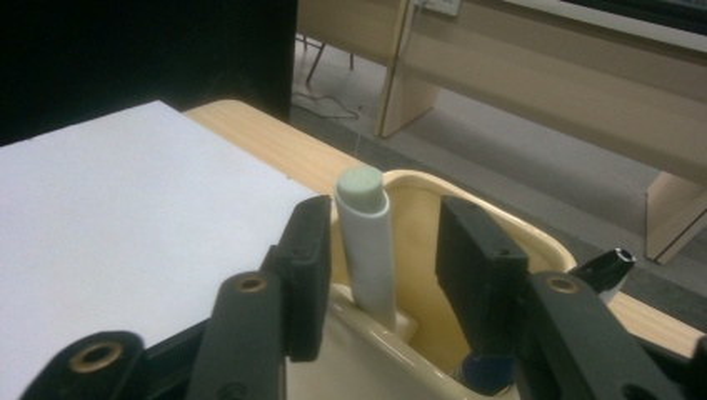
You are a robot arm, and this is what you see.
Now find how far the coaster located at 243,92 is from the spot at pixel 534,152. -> Not found
